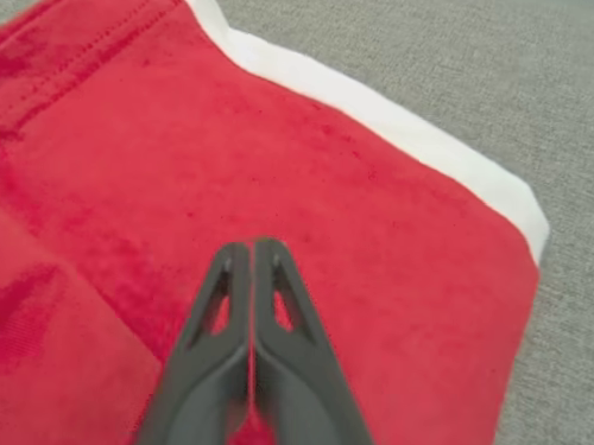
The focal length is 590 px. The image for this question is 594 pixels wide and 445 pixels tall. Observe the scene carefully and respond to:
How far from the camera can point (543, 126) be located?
0.773ft

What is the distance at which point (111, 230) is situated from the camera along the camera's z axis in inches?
5.64

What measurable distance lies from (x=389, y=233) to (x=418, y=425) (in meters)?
0.05

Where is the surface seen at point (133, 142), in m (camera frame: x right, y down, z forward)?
(-0.044, -0.022, 0.155)

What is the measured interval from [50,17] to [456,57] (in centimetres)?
17.1

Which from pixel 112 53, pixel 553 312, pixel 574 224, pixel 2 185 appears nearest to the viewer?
pixel 2 185

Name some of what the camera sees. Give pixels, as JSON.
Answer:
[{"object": "white band", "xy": [372, 113]}]

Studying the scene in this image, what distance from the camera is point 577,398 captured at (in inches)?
6.78

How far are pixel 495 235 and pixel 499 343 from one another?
30 mm

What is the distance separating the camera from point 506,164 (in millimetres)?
219

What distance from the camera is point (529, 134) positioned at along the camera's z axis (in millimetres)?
232

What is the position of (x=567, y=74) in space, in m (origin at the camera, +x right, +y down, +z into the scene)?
(0.114, -0.063, 0.262)

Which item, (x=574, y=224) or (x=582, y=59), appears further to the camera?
(x=582, y=59)

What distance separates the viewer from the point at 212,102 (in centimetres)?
16.7

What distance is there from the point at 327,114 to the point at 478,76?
0.10 meters

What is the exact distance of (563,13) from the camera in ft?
0.98

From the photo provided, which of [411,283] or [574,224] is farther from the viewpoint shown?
[574,224]

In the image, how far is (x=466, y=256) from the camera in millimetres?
160
